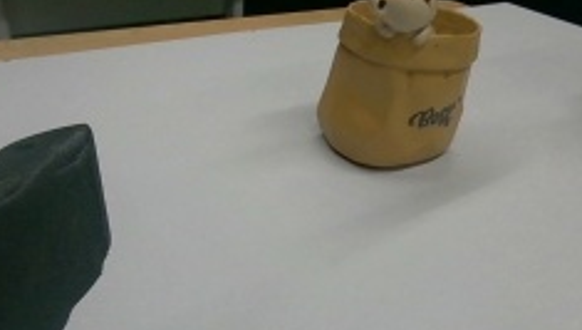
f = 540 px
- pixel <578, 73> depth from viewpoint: 48.4 cm
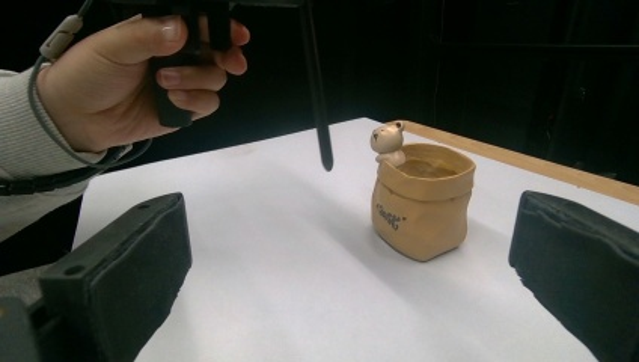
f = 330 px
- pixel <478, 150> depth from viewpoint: 51.7 cm
